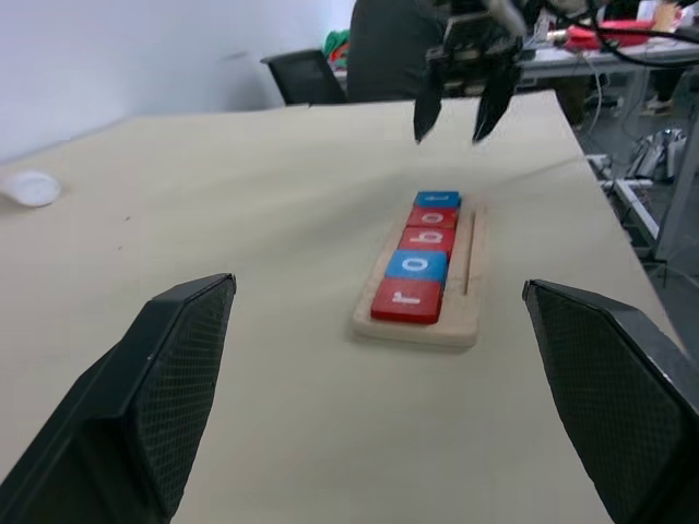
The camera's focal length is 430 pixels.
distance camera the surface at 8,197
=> 49.9 centimetres.
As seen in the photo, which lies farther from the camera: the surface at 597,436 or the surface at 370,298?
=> The surface at 370,298.
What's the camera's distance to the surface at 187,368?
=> 7.2 centimetres.
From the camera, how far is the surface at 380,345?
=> 21.1 centimetres.
